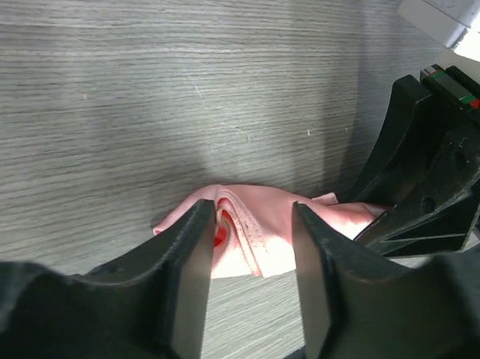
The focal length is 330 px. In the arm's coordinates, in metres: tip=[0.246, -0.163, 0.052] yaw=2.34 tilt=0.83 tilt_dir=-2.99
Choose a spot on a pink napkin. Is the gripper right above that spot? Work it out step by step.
Pink napkin: at (252, 240)
Spot straight below the gripper: (227, 195)
Offset right in the picture ≈ 0.008 m
Offset up in the picture ≈ -0.023 m
Picture right, in the arm's axes = (cos(yaw), sin(yaw)) = (cos(2.34), sin(2.34)) = (-0.696, 0.718)
Picture up, in the arm's axes = (-sin(yaw), cos(yaw)) = (-0.718, -0.696)
Move = offset right * picture right + offset up * picture up = 0.008 * (-0.696, 0.718) + (-0.023) * (-0.718, -0.696) = (0.011, 0.022) m
New position = tip + move = (0.246, -0.163) + (0.011, 0.022) = (0.257, -0.141) m
Length of the move = sqrt(0.011^2 + 0.022^2) = 0.025 m
Lined up (within 0.02 m)? 0.025 >= 0.02, so no
